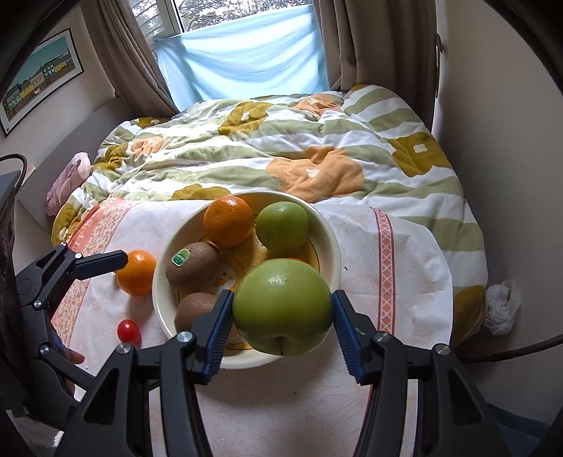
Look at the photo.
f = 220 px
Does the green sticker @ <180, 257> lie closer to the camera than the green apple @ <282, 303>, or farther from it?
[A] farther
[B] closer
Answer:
[A]
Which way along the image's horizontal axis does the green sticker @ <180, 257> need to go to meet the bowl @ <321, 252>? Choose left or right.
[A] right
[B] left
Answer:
[A]
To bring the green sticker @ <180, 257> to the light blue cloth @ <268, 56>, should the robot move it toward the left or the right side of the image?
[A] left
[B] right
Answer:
[B]
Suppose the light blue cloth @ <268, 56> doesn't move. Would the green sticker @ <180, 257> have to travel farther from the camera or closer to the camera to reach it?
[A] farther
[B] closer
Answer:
[A]
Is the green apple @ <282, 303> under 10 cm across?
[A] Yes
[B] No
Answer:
[A]
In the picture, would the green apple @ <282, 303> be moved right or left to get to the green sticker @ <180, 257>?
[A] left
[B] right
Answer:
[A]
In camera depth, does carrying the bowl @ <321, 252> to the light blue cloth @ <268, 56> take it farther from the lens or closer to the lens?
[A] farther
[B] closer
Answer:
[A]
